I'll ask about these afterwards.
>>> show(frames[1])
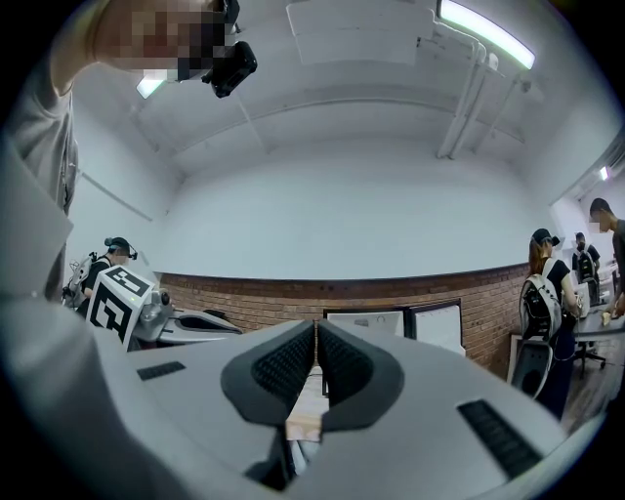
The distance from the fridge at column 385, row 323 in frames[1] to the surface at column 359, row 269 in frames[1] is forty centimetres.
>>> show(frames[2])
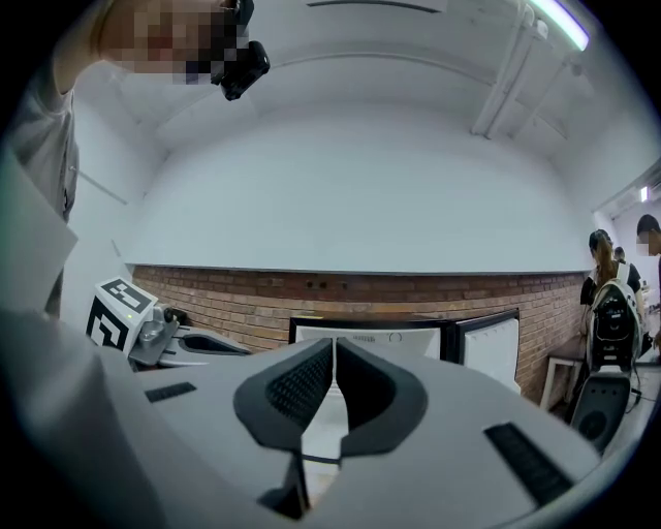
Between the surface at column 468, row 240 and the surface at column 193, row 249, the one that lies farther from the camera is the surface at column 193, row 249.
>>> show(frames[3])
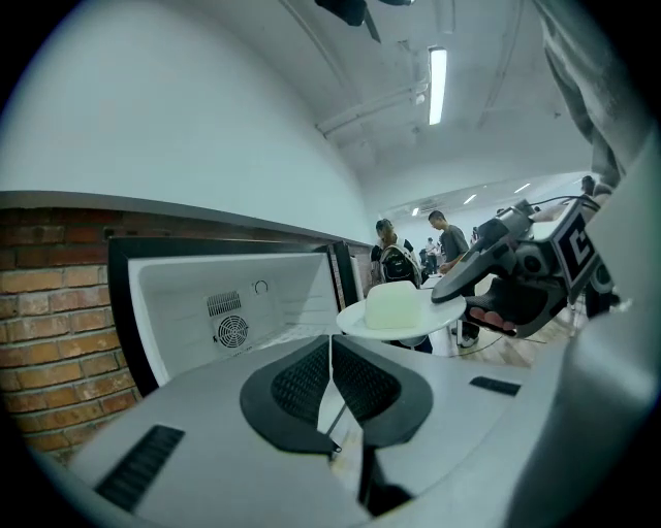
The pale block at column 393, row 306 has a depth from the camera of fifteen centimetres.
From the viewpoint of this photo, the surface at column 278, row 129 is seventy-nine centimetres away.
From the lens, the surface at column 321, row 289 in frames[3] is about forty-one centimetres away.
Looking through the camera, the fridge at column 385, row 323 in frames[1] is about seventy-nine centimetres away.
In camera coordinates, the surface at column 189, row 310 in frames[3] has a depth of twenty-six centimetres.
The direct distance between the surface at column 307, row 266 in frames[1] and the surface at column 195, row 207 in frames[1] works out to one hundred seventy centimetres.
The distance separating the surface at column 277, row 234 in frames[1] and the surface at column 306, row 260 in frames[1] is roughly thirty-four centimetres.
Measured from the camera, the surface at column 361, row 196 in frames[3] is two hundred seventy-seven centimetres away.
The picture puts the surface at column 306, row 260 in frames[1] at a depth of one hundred eleven centimetres.
